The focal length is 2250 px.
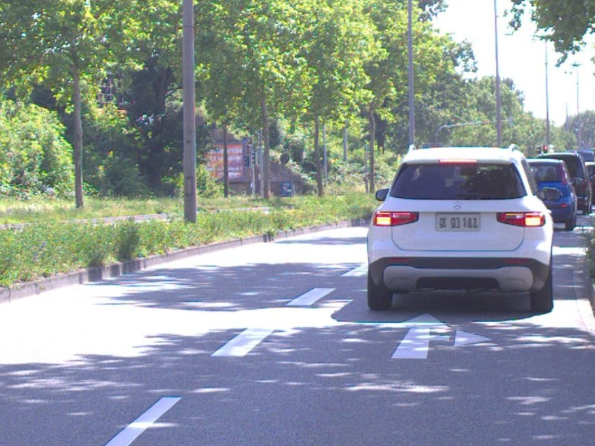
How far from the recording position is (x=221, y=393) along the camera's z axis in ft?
48.5

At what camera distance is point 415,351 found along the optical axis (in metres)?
18.0

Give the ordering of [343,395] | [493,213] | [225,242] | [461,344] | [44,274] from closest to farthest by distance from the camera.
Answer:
[343,395], [461,344], [493,213], [44,274], [225,242]

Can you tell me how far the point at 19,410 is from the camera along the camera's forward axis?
45.5 ft

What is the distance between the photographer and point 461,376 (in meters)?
16.1

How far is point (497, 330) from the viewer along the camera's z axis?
20441mm

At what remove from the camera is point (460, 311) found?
23.1 meters

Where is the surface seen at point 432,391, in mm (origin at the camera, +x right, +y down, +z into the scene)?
(906, 1125, 15057)

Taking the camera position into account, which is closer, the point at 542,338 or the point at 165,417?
the point at 165,417

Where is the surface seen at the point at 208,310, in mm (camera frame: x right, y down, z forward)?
(-903, 892, 22890)

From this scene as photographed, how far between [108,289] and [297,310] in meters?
3.84

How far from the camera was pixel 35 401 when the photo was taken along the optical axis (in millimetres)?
14295

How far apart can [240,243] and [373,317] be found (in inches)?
620

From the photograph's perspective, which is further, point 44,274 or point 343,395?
point 44,274

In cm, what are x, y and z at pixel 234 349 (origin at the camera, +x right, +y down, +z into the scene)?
(-51, 102, 1817)

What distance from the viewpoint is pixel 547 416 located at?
13770 millimetres

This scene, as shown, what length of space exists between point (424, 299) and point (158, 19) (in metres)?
49.7

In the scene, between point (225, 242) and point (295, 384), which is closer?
point (295, 384)

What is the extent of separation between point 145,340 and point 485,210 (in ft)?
13.0

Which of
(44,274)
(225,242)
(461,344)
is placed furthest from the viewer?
(225,242)

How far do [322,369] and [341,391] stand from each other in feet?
5.41

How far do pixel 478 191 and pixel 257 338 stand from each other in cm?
321

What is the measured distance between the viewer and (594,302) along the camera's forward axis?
24.2 m
